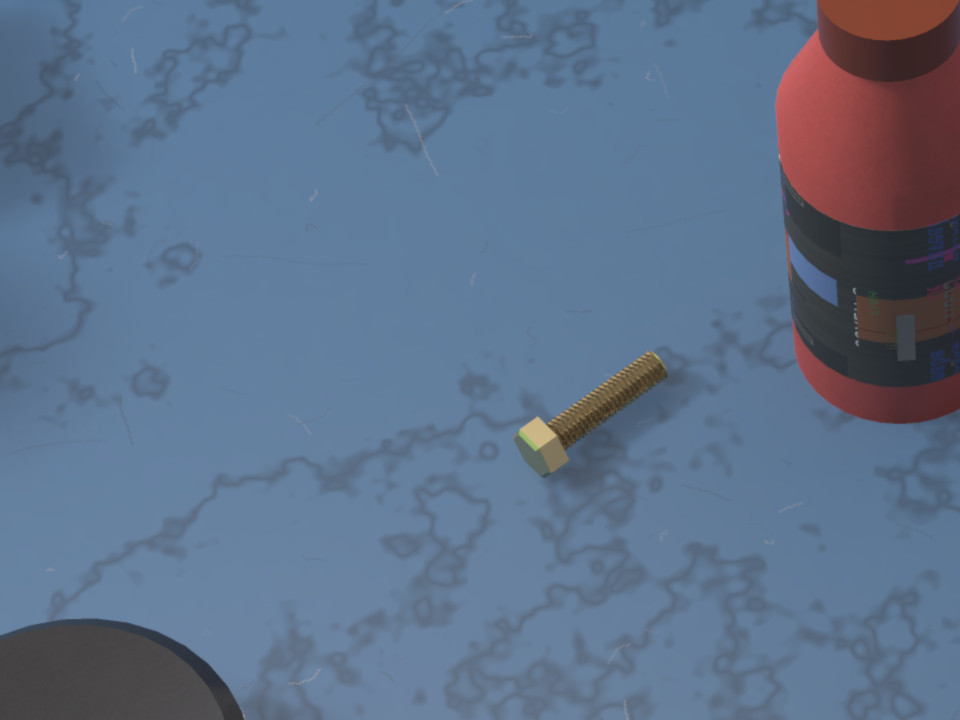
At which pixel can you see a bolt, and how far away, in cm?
(586,414), 73.9 cm

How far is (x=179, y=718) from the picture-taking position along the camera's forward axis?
67.5 cm

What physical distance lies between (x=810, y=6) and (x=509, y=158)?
0.291ft

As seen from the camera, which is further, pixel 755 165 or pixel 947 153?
pixel 755 165

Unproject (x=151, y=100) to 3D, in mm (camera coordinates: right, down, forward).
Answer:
(-85, -67, 825)

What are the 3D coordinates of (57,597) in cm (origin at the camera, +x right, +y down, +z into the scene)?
(-9.8, 5.5, 73.9)

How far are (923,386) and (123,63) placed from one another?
0.238 meters

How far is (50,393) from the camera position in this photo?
0.773 metres

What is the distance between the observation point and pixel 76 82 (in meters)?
0.832

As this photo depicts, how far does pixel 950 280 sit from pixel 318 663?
6.52 inches

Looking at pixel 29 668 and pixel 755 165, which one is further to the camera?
pixel 755 165

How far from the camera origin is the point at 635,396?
0.745 meters

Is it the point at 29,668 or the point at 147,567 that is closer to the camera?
the point at 29,668

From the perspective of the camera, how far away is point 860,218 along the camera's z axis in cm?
67.7

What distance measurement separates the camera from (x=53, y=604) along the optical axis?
738mm

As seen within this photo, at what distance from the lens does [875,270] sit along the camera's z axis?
69.0 cm

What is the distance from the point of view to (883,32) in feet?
2.116

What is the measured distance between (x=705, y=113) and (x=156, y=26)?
0.150 m
